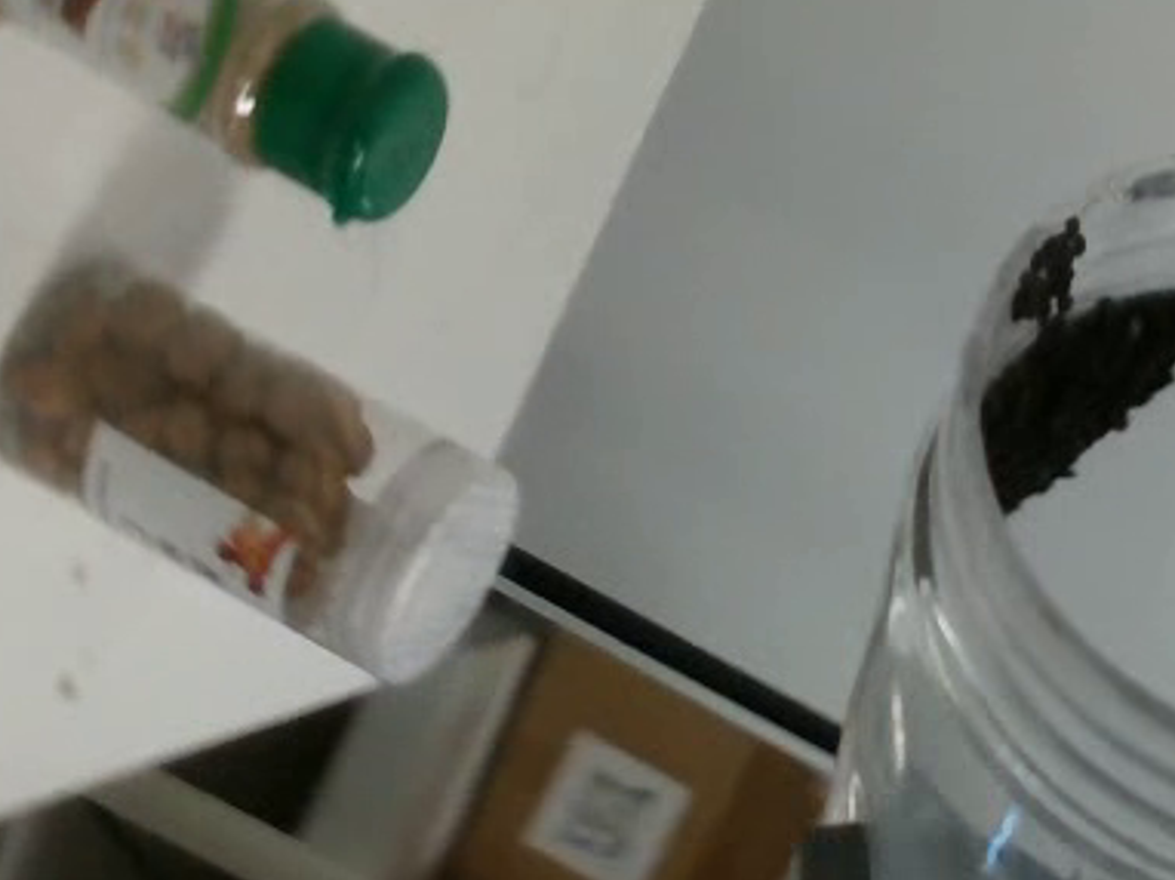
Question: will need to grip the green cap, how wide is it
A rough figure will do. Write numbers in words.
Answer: Four centimetres

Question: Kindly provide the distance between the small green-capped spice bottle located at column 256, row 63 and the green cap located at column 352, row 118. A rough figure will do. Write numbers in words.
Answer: Two centimetres

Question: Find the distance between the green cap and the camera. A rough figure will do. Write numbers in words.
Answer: Thirty-seven centimetres

